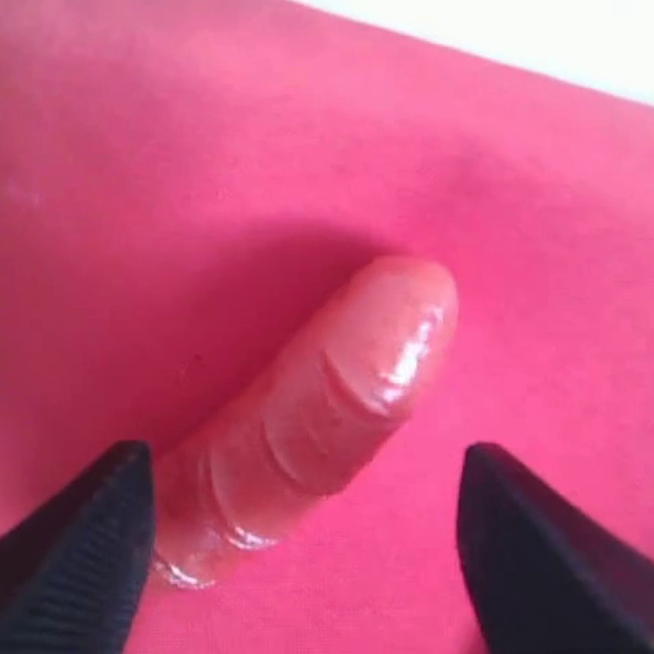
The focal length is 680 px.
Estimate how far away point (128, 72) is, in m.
0.122
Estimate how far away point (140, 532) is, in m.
0.110
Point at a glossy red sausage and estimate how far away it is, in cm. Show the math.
Pixel: (334, 399)
Edges: (255, 379), (351, 481)
Size in pixels = √((351 − 255)² + (481 − 379)²) = 140 px
Real size ≈ 2.6 cm
Distance from the camera = focal length × real size / size in pixels = 680 × 2.6 / 140 = 12.6 cm
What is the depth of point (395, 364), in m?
0.117
